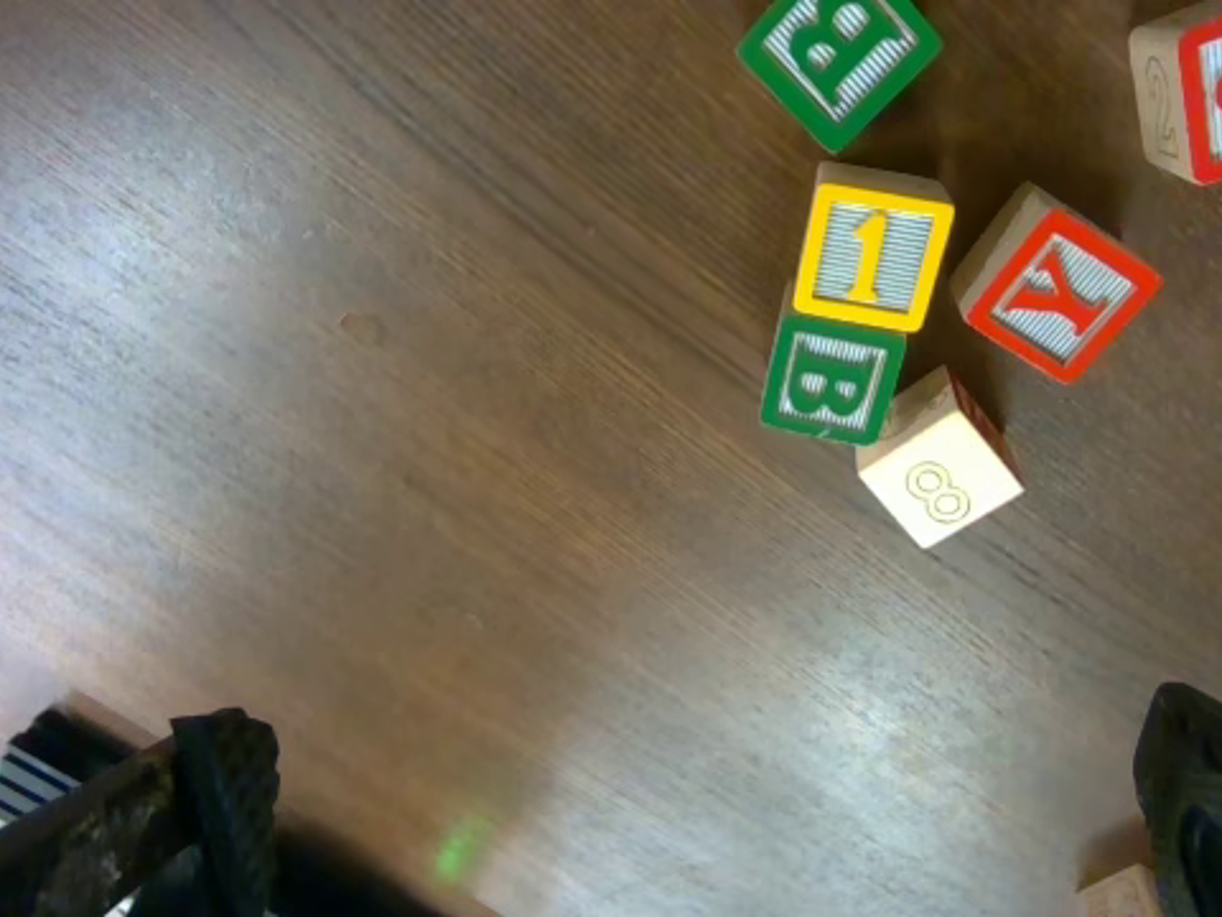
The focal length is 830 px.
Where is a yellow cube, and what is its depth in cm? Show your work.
Position in the image: (879, 212)
Endpoints: (808, 234), (940, 261)
Size in the image = √((940 − 808)² + (261 − 234)²) = 135 px
Actual size ≈ 3.0 cm
Distance = focal length × actual size / size in the image = 830 × 3.0 / 135 = 18.4 cm
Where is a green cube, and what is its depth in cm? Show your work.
Position in the image: (836, 360)
Endpoints: (769, 367), (891, 392)
Size in the image = √((891 − 769)² + (392 − 367)²) = 125 px
Actual size ≈ 3.0 cm
Distance = focal length × actual size / size in the image = 830 × 3.0 / 125 = 19.9 cm
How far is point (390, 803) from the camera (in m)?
0.36
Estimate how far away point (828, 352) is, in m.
0.20
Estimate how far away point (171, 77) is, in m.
0.22
